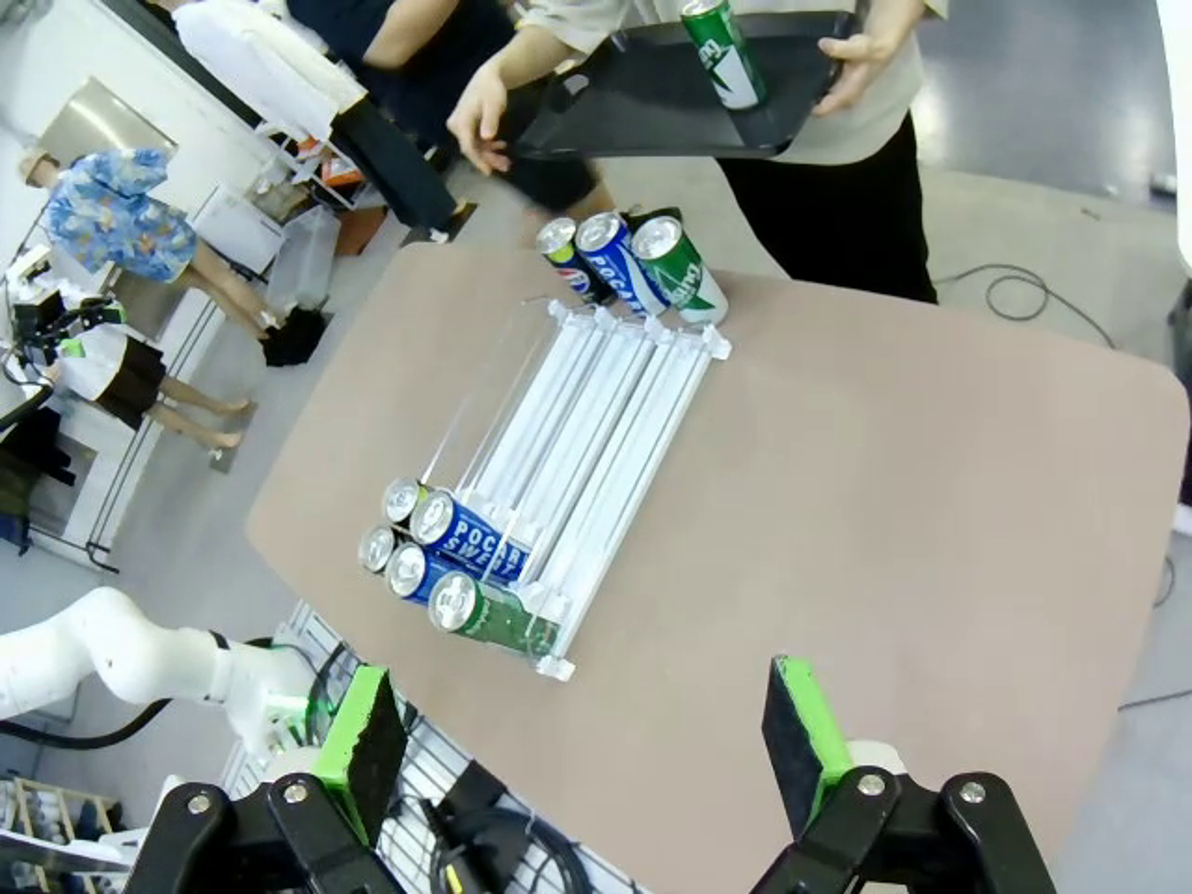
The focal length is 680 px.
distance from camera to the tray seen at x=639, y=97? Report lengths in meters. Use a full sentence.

In this image, the depth of the tray seen at x=639, y=97 is roughly 0.741 meters.

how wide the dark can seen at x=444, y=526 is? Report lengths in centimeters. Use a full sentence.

The dark can seen at x=444, y=526 is roughly 4.8 centimeters across.

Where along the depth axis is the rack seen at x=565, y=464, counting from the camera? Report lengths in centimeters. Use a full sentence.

The z-distance from the camera to the rack seen at x=565, y=464 is 73.6 centimeters.

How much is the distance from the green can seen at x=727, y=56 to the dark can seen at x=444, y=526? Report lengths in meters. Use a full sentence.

A straight line from the green can seen at x=727, y=56 to the dark can seen at x=444, y=526 would be 0.525 meters long.

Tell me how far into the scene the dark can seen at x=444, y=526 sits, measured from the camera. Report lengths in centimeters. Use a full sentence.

In camera coordinates, the dark can seen at x=444, y=526 has a depth of 60.1 centimeters.

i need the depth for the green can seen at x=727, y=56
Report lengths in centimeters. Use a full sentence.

The green can seen at x=727, y=56 appears at a camera distance of 57.1 centimeters.

